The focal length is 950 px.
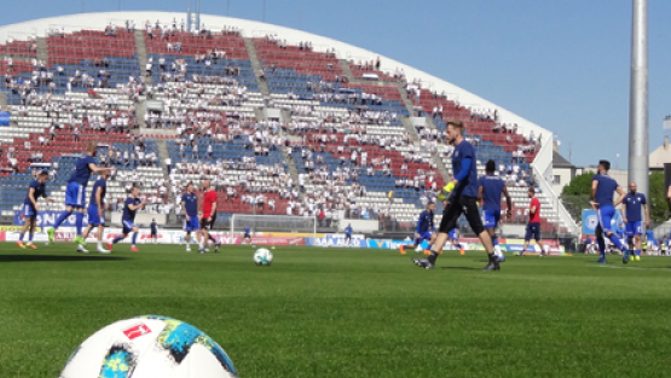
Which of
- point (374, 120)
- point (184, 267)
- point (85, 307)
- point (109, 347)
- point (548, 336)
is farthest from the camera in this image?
point (374, 120)

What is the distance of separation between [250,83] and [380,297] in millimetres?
53093

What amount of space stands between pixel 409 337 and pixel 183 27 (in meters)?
63.0

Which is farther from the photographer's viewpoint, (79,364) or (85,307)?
(85,307)

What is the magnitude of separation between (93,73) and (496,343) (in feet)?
185

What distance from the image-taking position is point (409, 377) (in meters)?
4.99

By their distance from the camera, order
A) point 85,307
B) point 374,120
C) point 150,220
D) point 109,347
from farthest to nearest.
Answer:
point 374,120 > point 150,220 > point 85,307 > point 109,347

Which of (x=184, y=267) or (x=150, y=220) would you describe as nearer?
(x=184, y=267)

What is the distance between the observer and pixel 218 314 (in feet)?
26.5

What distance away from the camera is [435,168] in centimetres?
5730

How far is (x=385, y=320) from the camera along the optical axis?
783 centimetres

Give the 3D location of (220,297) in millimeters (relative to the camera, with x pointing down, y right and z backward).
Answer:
(1135, -1197, -9916)

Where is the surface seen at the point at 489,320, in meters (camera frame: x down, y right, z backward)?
(1.10, 1.28, -7.88)

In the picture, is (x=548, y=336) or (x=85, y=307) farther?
(x=85, y=307)

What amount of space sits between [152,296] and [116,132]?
150 ft

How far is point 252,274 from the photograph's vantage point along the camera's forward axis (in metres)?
14.6

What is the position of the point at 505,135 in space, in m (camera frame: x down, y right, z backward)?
(-3.51, 11.27, -62.93)

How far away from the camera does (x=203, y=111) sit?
191ft

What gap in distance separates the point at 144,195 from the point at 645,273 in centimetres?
3478

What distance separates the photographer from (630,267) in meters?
21.0

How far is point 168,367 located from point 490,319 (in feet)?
18.2

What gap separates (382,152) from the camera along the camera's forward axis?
189ft

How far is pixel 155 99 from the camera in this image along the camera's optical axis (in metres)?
58.1
